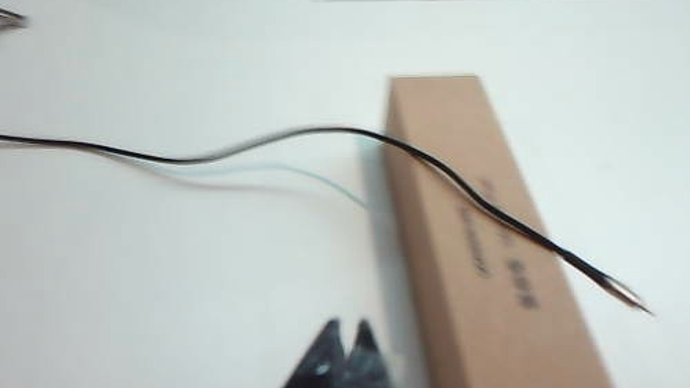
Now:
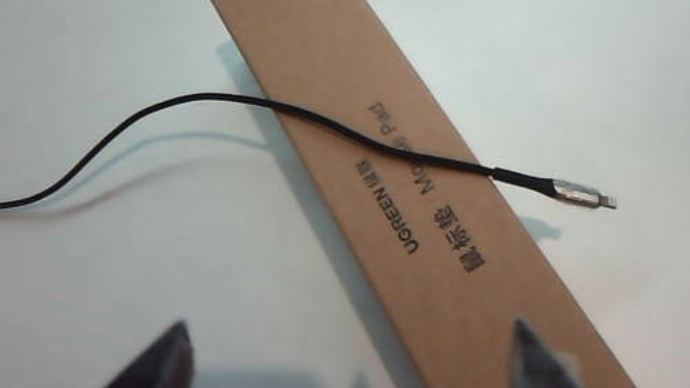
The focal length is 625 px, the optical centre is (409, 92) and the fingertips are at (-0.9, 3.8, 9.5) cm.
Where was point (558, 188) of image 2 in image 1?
[608, 280]
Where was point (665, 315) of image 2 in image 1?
out of view
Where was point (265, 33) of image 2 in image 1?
[421, 110]
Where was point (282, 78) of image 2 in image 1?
[423, 138]
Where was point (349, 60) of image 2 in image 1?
[476, 147]
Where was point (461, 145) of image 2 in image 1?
[542, 228]
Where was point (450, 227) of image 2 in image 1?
[519, 275]
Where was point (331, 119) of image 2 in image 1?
[451, 173]
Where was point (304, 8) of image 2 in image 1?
[454, 109]
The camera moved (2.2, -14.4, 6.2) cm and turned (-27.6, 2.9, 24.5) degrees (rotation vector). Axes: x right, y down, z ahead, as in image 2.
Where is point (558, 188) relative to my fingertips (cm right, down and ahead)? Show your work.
Same point in image 1: (608, 280)
Lens distortion: small
With the camera's turn undone = (608, 280) rotated by (27.6, -2.9, -24.5) degrees = (570, -112)
Disparity in y = -112 - 188 = -300 px
Pixels from centre = -112 - 92 = -204 px
Depth = (focal length * move down - pixels from centre * move ahead) / disparity = (625 * (-14.4) - (-204) * 6.2) / (-300) = (-9000 - (-1264.8)) / (-300) = -7735.2 / (-300) = 25.8 cm
Right of the camera = (x - centre x) * depth / focal length = (558 - 409) * 25.8 / 625 = 6.2 cm
Down from the camera = (y - centre y) * depth / focal length = (188 - 92) * 25.8 / 625 = 4.0 cm
Offset = (right, down, depth) - fingertips = (6.2, 4.0, 25.8) - (-0.9, 3.8, 9.5) = (7.1, 0.2, 16.3) cm
Between the fingers? no
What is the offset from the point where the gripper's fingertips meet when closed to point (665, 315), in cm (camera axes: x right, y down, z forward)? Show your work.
Same point in image 1: out of view, so can't triangulate
Depth by eye ≈ 30.0 cm
Right of the camera = (x - centre x) * depth / focal length = (665 - 409) * 30.0 / 625 = 12.3 cm
Down from the camera = (y - centre y) * depth / focal length = (315 - 92) * 30.0 / 625 = 10.7 cm
Offset = (right, down, depth) - fingertips = (12.3, 10.7, 30.0) - (-0.9, 3.8, 9.5) = (13.2, 6.9, 20.5) cm
Between the fingers? no
